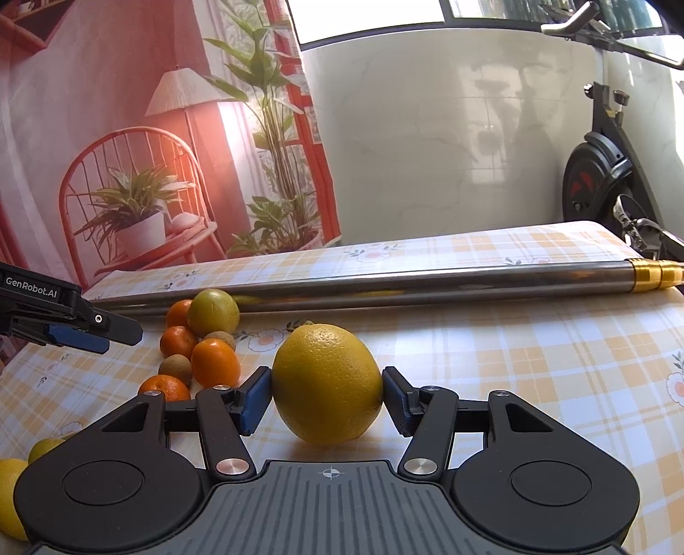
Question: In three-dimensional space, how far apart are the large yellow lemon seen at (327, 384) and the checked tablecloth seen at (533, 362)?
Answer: 144 millimetres

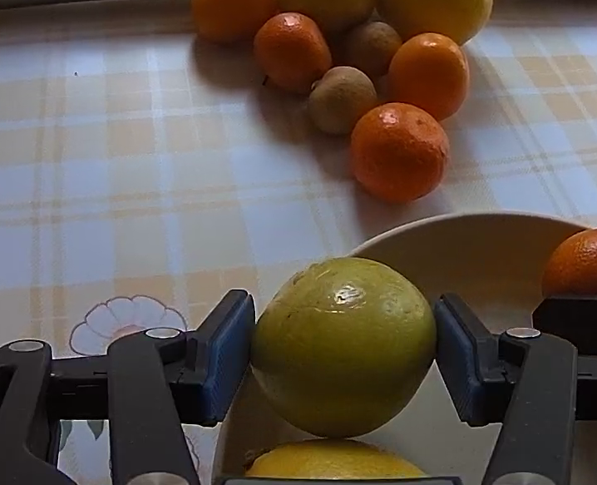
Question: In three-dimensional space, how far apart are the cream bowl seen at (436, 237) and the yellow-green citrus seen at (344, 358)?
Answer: 88 millimetres

